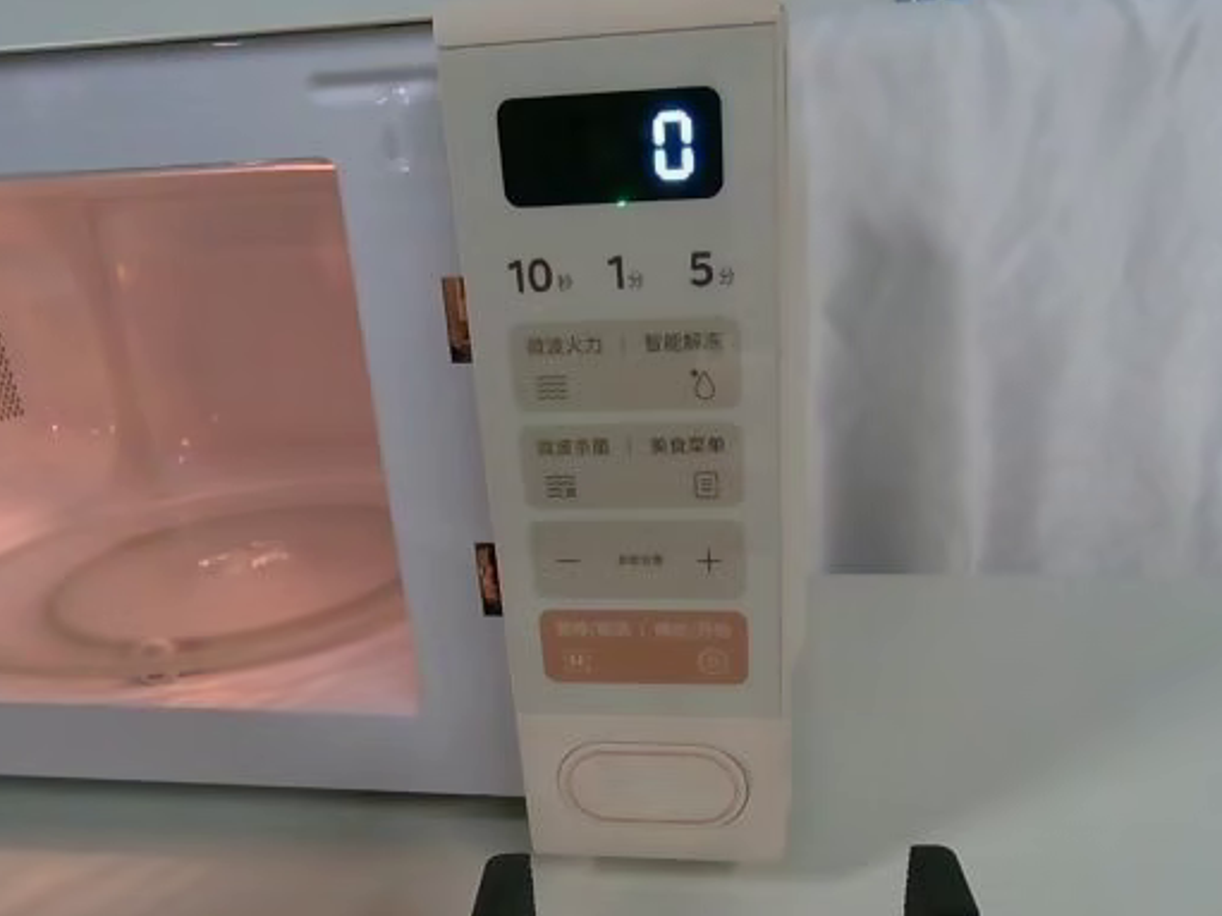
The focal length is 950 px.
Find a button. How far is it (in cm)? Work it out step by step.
Location: (689, 785)
Opposite edges: (560, 784), (747, 784)
Span in pixels = 747 - 560 = 187 px
Real span: about 5.7 cm
Depth = focal length * real span / span in pixels = 950 * 5.7 / 187 = 29.0 cm
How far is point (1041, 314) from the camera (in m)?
0.559
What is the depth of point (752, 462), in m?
0.243
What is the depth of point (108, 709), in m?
0.334
